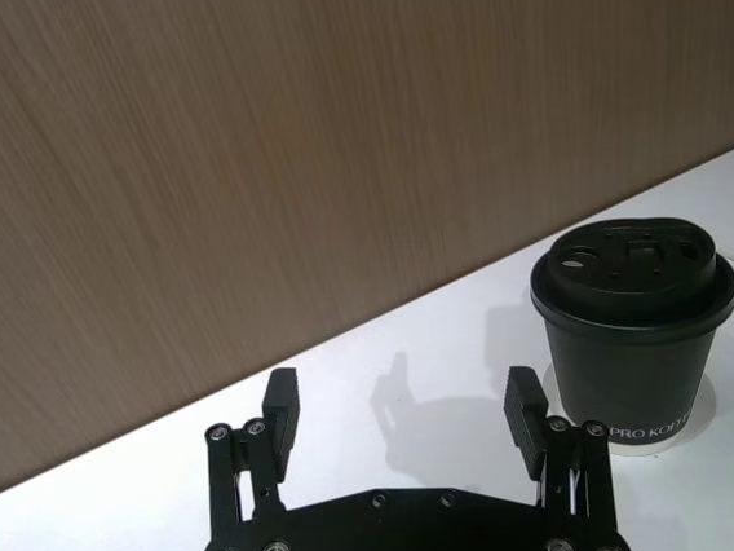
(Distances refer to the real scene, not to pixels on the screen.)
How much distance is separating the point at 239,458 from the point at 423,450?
6.66 inches

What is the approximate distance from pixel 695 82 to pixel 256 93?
1.448 feet

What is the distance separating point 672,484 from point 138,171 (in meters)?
0.339

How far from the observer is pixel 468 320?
1.304 feet

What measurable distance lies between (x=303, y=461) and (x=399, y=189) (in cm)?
21.1

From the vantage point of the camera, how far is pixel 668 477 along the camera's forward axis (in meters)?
0.238

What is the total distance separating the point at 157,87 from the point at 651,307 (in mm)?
288

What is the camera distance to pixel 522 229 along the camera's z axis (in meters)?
0.471

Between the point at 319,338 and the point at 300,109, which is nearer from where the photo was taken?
the point at 300,109

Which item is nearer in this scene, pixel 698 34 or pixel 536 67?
pixel 536 67

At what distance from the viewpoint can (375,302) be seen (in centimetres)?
43.2

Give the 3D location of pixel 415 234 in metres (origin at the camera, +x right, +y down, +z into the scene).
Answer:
(0.041, -0.034, 0.423)

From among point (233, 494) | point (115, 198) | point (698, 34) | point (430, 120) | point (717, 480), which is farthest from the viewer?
point (698, 34)

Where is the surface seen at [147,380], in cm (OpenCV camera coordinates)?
(-15.8, 7.6, 37.4)

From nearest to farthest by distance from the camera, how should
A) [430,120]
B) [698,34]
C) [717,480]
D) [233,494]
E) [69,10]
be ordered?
1. [233,494]
2. [717,480]
3. [69,10]
4. [430,120]
5. [698,34]

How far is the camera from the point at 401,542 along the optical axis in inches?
4.43

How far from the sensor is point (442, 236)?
17.12 inches

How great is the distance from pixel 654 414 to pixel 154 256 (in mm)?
306

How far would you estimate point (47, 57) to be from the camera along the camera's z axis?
0.277 metres

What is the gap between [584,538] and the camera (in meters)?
0.111

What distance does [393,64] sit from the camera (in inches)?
14.06

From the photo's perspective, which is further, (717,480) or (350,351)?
(350,351)

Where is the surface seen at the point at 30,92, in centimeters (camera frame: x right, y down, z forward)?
(-18.2, -9.9, 27.9)
